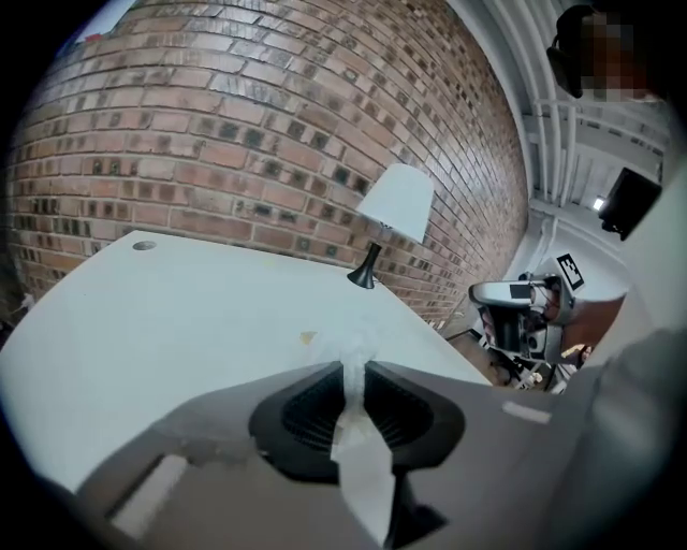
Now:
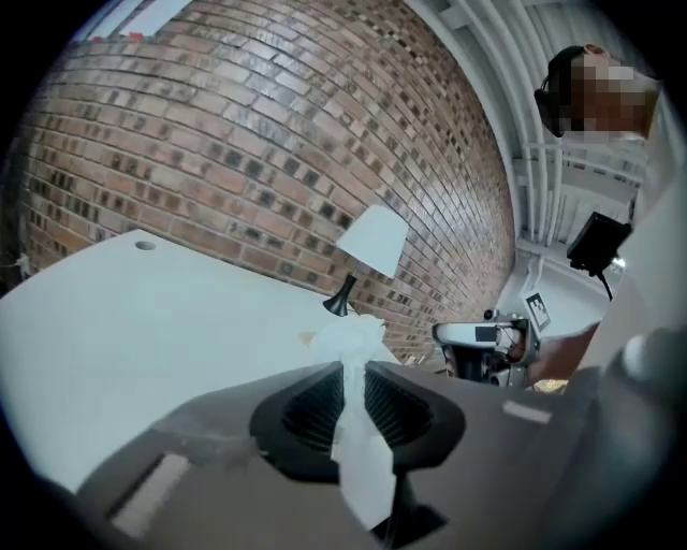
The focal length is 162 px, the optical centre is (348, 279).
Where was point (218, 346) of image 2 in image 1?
[252, 343]
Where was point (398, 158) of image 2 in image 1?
[411, 113]
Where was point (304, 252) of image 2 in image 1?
[320, 224]
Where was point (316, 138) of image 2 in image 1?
[319, 96]
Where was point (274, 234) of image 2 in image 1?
[286, 208]
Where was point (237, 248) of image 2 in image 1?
[247, 229]
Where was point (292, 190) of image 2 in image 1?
[300, 156]
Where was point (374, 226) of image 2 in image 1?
[400, 184]
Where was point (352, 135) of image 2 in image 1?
[359, 91]
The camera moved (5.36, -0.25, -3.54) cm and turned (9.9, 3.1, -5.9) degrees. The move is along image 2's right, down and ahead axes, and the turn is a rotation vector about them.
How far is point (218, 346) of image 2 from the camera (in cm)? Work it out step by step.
Same point in image 1: (252, 343)
Lens distortion: too large to triangulate
Estimated depth: about 19.2 cm
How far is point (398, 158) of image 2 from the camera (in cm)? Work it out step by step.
Same point in image 1: (411, 113)
Lens distortion: too large to triangulate
Estimated depth: about 55.2 cm
